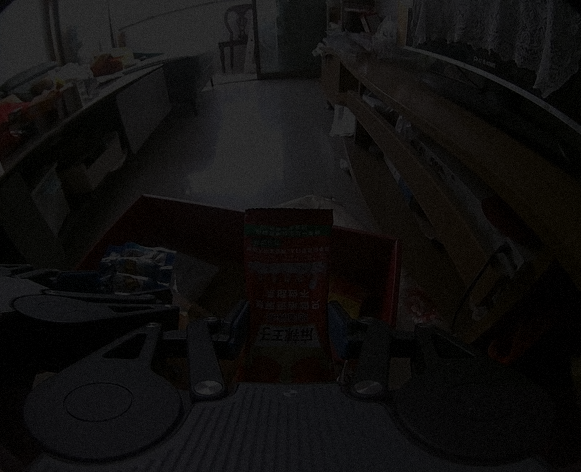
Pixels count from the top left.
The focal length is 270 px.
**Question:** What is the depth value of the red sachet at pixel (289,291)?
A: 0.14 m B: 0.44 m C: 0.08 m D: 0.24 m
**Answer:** A: 0.14 m

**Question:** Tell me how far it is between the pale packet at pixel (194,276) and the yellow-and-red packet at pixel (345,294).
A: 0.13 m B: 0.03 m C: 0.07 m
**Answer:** A: 0.13 m

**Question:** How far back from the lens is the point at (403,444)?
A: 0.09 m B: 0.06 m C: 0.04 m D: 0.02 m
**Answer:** C: 0.04 m

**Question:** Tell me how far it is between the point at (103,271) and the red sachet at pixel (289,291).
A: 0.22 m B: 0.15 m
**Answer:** B: 0.15 m

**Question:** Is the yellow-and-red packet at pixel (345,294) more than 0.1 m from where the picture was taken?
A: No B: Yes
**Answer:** B: Yes

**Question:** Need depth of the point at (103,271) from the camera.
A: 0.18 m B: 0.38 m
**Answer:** A: 0.18 m

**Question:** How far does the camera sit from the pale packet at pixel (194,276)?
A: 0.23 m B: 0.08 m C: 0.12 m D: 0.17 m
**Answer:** A: 0.23 m

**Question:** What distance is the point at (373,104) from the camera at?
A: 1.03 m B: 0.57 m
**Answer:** B: 0.57 m

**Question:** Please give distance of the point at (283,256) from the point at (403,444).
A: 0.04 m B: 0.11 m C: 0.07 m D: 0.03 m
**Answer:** B: 0.11 m

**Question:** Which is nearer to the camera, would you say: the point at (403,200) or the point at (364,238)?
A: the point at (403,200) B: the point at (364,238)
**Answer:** B: the point at (364,238)

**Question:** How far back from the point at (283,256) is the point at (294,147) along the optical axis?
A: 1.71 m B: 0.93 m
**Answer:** B: 0.93 m

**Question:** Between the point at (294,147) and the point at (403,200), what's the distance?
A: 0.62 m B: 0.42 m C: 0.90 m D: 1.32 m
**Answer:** A: 0.62 m

